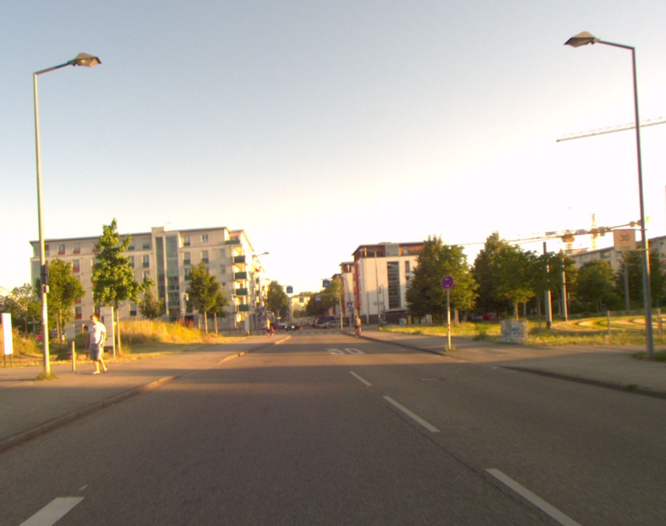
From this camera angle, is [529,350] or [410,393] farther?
[529,350]

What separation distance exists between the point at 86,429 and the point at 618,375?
11.7 metres

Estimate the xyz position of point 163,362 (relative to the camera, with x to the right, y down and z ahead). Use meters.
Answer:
(-6.81, 3.93, 17.43)

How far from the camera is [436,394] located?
9.89m

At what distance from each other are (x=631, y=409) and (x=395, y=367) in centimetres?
770

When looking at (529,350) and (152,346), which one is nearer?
(529,350)

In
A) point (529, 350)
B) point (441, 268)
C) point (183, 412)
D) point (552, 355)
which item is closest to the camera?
point (183, 412)

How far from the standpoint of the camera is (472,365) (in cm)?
1569

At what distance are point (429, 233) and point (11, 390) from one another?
52090 mm

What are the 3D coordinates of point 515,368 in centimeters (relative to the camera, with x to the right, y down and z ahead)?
(532, 320, 1416)

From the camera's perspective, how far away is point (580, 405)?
873 centimetres

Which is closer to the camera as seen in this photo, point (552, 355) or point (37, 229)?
point (37, 229)

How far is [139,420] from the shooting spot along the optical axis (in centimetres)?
737

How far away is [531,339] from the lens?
66.5 ft

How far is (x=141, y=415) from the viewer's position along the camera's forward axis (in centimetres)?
780

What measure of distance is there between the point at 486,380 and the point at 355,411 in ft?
17.3

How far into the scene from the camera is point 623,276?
6229cm

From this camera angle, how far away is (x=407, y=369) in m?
14.9

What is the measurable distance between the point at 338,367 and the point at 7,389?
970 centimetres

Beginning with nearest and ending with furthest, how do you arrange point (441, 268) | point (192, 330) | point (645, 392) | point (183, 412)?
point (183, 412), point (645, 392), point (192, 330), point (441, 268)

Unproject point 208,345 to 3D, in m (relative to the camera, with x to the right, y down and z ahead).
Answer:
(-7.67, 5.03, 26.95)

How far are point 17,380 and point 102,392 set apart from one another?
4777 mm

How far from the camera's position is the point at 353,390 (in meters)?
10.5
